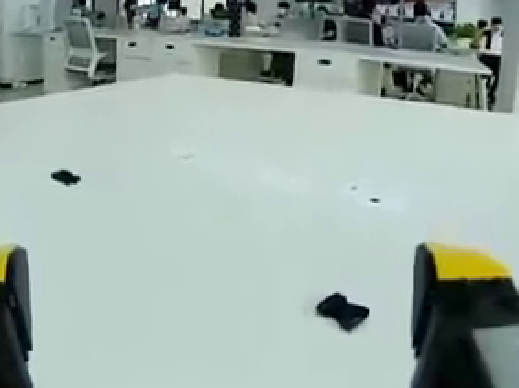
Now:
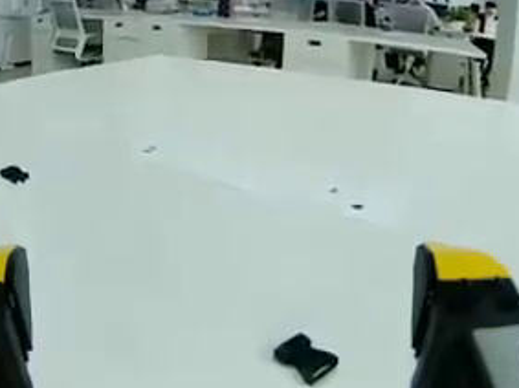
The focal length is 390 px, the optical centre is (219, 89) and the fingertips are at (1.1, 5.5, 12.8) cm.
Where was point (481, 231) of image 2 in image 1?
[487, 229]
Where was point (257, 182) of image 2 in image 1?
[284, 182]
